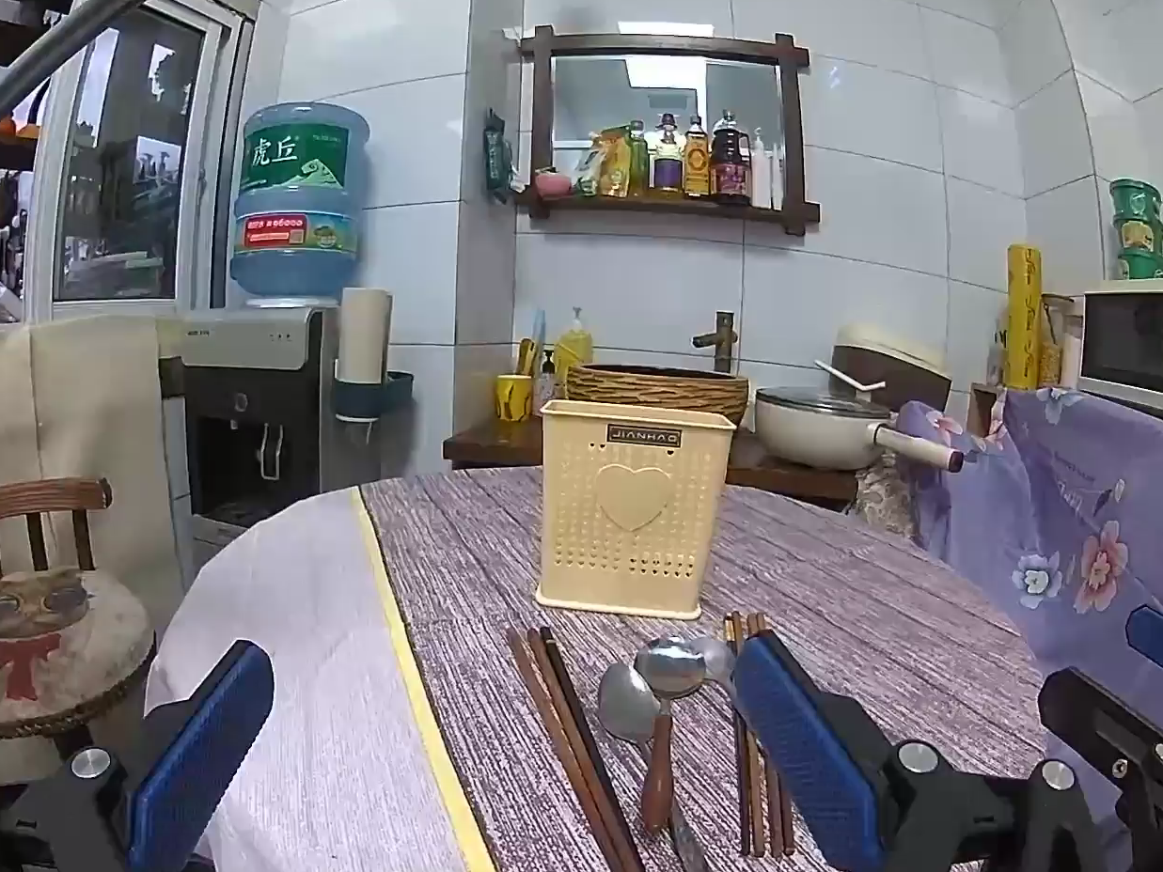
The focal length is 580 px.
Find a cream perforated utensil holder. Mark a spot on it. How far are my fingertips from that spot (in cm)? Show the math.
Where the fingertips would meet: pixel (502, 625), depth ~ 13.1 cm
Cream perforated utensil holder: pixel (634, 482), depth ~ 40.7 cm
Ahead = object depth - fingertip depth = 40.7 - 13.1 = 27.6 cm
Right of the fingertips ~ 9.4 cm
Down from the fingertips ~ -2.9 cm
Total distance = sqrt(ahead**2 + right**2 + down**2) = sqrt(27.6**2 + 9.4**2 + (-2.9)**2) = 29.3 cm
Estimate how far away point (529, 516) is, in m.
0.661
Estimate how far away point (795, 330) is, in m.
1.279
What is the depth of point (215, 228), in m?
1.057
